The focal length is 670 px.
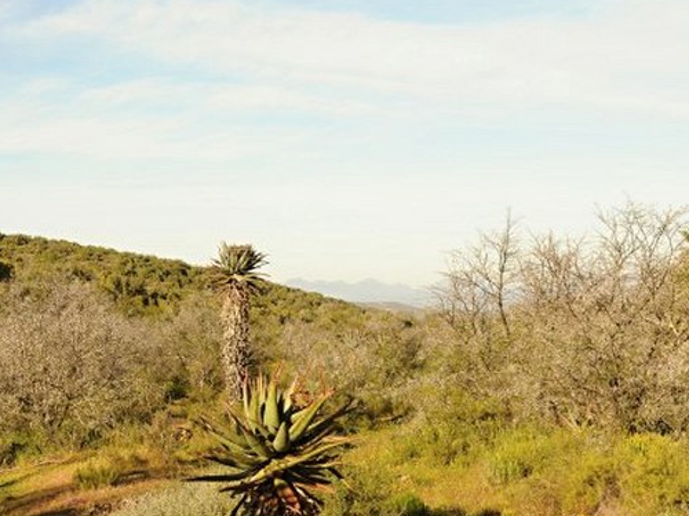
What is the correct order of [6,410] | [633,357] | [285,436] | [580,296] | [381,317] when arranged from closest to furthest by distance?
[285,436], [633,357], [580,296], [6,410], [381,317]

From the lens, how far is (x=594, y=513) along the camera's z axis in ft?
36.4

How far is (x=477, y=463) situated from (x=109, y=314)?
2050cm

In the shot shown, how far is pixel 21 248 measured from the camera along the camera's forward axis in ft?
189

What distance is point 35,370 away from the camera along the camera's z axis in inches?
841

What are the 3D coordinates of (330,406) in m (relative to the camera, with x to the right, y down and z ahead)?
(-0.52, 5.45, 24.30)

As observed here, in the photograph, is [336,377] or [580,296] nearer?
[580,296]

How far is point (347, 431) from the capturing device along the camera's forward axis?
72.9ft

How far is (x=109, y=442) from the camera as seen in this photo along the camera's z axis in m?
20.1

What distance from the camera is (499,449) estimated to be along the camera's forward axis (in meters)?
15.7

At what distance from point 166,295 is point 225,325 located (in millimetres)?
34203

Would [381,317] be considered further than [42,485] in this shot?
Yes

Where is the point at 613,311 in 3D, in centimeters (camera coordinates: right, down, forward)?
(636, 127, 1547)

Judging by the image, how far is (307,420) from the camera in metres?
7.66

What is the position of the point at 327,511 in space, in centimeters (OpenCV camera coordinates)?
(-30, 441, 1147)

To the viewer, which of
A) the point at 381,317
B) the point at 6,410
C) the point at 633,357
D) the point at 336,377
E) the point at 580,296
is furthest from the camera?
the point at 381,317

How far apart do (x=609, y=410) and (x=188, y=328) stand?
22.2 meters

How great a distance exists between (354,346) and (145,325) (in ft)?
38.5

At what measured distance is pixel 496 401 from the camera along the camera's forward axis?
1877 cm

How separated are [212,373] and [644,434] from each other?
2105 centimetres

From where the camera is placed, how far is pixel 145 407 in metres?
23.6

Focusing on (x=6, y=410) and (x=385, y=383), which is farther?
(x=385, y=383)

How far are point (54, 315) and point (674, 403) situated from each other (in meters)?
22.8
